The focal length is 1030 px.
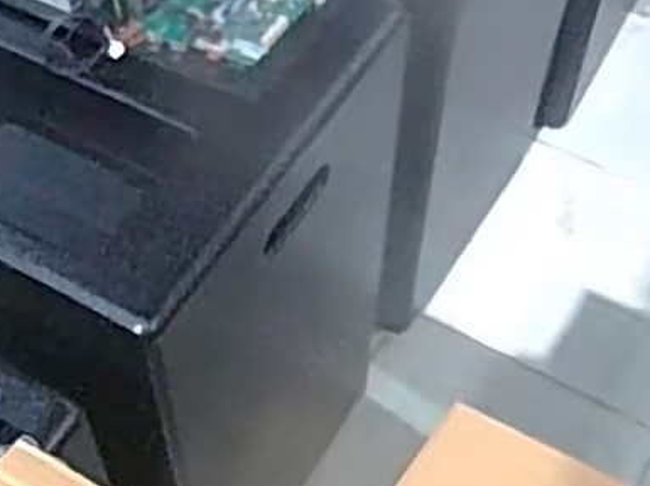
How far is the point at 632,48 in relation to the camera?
72.78 inches

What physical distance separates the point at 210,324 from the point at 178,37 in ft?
0.763

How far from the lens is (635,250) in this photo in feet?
5.290

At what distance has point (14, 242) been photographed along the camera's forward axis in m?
0.755

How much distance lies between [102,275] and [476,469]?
0.979 feet

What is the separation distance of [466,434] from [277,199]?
271 mm

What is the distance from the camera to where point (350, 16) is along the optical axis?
863 mm

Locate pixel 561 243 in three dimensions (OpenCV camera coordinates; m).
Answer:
(0.357, 0.004, 1.624)

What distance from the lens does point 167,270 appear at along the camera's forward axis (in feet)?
2.412

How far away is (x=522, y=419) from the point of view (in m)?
1.478

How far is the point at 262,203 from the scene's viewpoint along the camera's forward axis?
808 mm

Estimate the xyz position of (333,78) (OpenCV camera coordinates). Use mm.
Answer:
(5, -131, 848)

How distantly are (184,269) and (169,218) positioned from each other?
4.7 centimetres

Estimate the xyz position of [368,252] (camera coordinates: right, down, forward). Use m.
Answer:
(0.046, 0.011, 1.132)

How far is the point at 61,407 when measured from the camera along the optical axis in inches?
27.15

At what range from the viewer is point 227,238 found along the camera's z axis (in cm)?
77.8

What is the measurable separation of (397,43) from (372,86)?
0.171 ft
